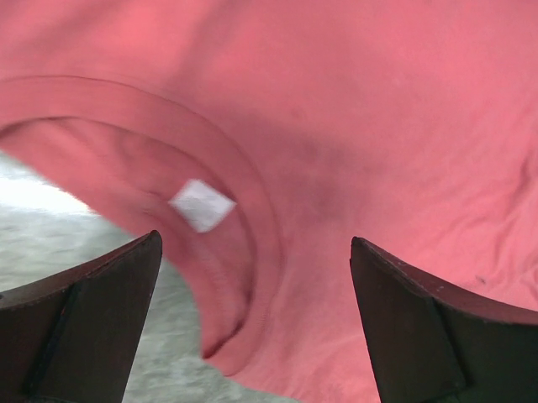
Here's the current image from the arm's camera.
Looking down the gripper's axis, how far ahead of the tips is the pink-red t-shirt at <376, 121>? Along where the gripper points, the separation between its tips and the pink-red t-shirt at <376, 121> is 0.095 m.
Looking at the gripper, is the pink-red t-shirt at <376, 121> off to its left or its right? The lateral correction needed for the pink-red t-shirt at <376, 121> is to the right.
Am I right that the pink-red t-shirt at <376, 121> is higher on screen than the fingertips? Yes.
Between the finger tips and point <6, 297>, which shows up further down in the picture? In the picture, point <6, 297> appears further down.
